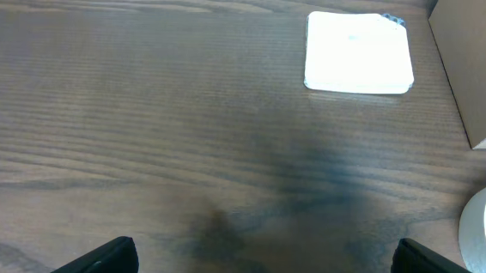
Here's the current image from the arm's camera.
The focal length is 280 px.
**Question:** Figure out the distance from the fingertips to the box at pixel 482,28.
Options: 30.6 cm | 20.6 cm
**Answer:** 20.6 cm

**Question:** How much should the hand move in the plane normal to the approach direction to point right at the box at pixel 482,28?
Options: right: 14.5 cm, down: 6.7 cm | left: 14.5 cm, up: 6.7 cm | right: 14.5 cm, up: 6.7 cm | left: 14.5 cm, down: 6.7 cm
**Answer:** right: 14.5 cm, up: 6.7 cm

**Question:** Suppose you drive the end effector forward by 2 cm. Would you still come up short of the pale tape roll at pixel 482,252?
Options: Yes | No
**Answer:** Yes

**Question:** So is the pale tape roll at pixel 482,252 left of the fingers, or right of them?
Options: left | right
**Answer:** right

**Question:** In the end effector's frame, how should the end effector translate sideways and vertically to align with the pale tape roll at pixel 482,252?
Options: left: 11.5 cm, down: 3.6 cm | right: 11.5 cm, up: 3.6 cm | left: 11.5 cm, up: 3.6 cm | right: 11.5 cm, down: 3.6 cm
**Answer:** right: 11.5 cm, down: 3.6 cm

